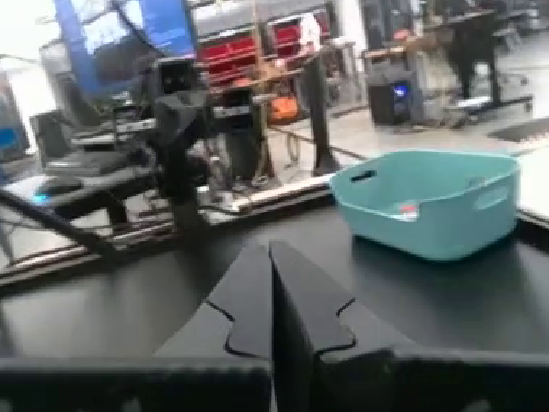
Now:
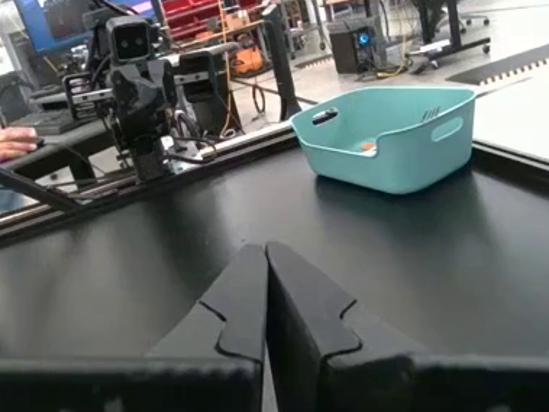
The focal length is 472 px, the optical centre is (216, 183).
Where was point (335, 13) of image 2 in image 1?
[372, 65]
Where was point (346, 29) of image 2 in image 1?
[384, 82]
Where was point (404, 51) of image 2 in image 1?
[443, 105]
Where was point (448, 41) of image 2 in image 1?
[488, 97]
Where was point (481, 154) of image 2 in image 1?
[526, 225]
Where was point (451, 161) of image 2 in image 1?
[493, 231]
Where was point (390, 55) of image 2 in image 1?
[428, 109]
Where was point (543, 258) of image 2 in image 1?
out of view
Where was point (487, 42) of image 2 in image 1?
[529, 100]
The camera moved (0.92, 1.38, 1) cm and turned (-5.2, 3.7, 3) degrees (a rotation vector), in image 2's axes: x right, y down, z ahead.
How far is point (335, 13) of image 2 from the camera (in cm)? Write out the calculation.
Match in image 1: (372, 65)
Lens distortion: small
Without the rotation = (372, 65) rotated by (5.2, -3.7, -3) degrees = (335, 14)
Shift in y = 14 - 13 = 1 px, too small to triangulate
Estimated depth ~ 457.4 cm
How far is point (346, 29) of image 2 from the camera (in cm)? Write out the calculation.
Match in image 1: (384, 82)
Lens distortion: small
Without the rotation = (384, 82) rotated by (5.2, -3.7, -3) degrees = (347, 31)
Shift in y = 31 - 29 = 2 px, too small to triangulate
Estimated depth ~ 435.9 cm
